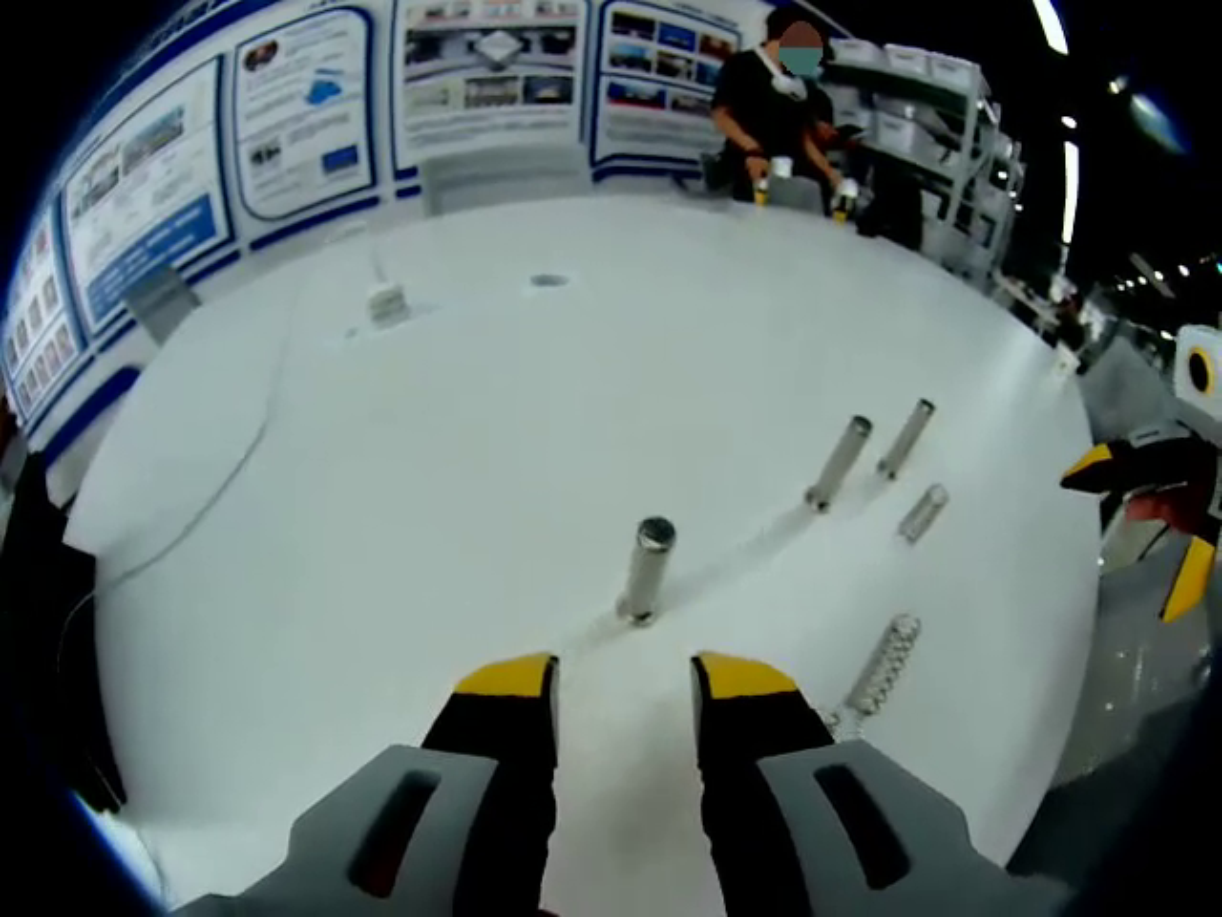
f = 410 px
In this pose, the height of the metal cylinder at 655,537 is 5.8 centimetres.
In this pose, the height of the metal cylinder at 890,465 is 5.7 centimetres.
